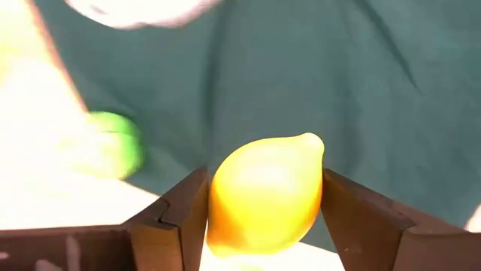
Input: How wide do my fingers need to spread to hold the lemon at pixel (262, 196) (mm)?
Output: About 43 mm
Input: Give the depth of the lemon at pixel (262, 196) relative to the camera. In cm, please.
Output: About 8.4 cm
